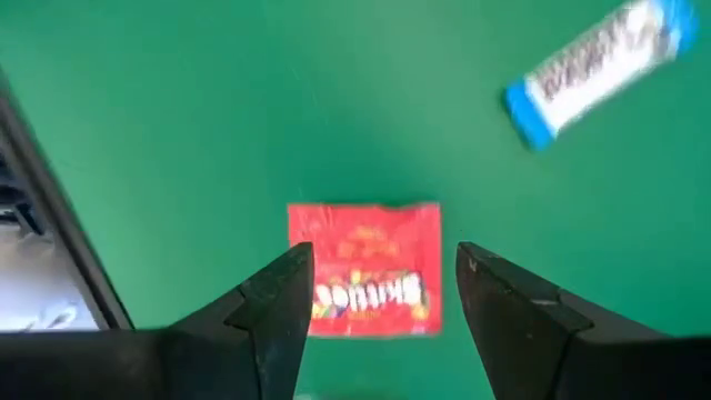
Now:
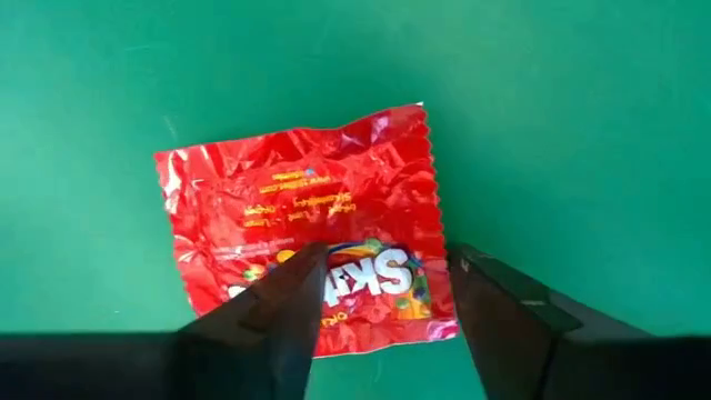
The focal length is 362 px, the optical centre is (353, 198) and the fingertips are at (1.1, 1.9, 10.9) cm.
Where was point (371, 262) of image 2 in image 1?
[400, 283]
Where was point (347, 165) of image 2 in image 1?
[396, 229]
